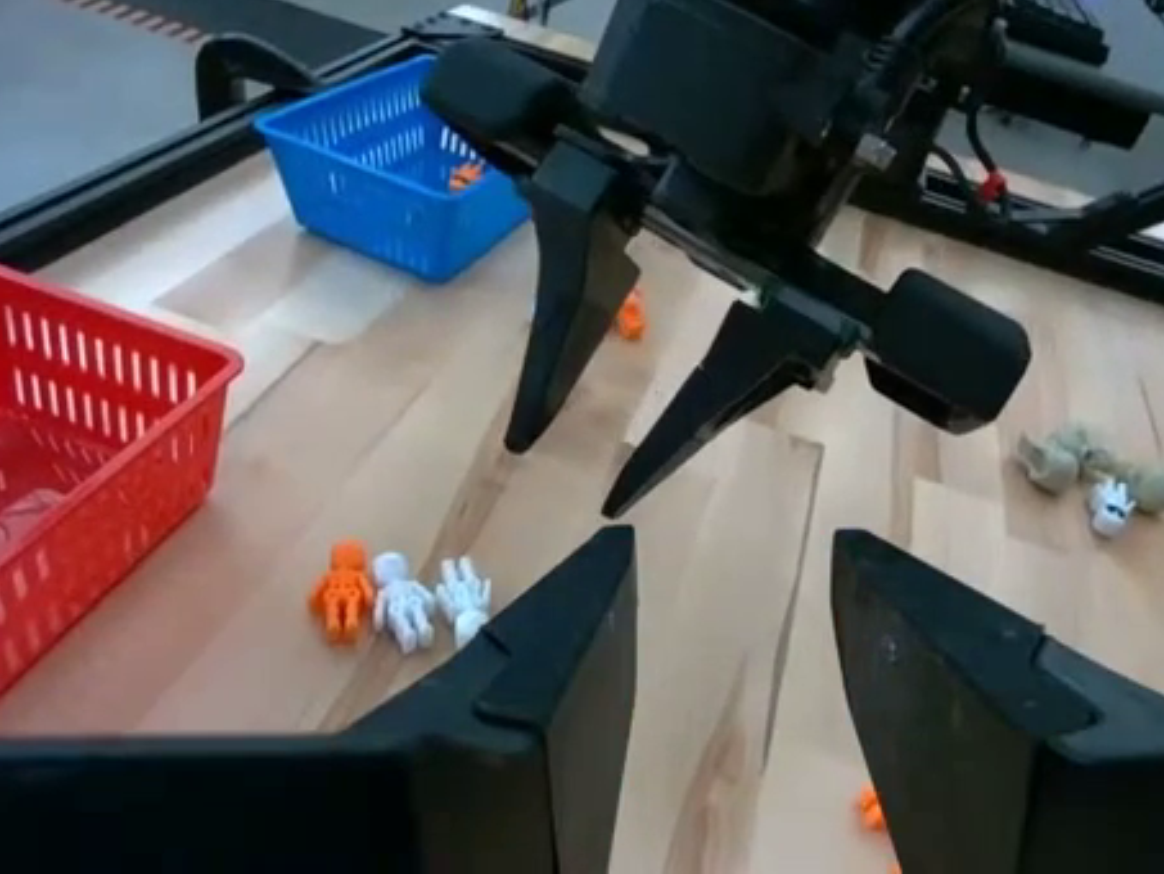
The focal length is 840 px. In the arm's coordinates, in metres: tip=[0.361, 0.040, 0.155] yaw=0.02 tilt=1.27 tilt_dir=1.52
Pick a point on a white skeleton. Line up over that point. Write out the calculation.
White skeleton: pixel (402, 618)
Where the gripper would land: below the picture
Error right in the picture ≈ -0.063 m
Error up in the picture ≈ 0.095 m
Picture right, in the arm's axes = (cos(yaw), sin(yaw)) = (cos(0.02), sin(0.02)) = (1.000, 0.020)
Picture up, in the arm's axes = (-sin(yaw), cos(yaw)) = (-0.020, 1.000)
Move = error right · picture right + error up · picture up = -0.063 · (1.000, 0.020) + 0.095 · (-0.020, 1.000) = (-0.065, 0.094) m
New position = tip + move = (0.361, 0.040) + (-0.065, 0.094) = (0.296, 0.134) m
Distance to move = √((-0.065)² + 0.094²) = 0.114 m
Lined up before moving (within 0.02 m)? 0.114 ≥ 0.02, so no
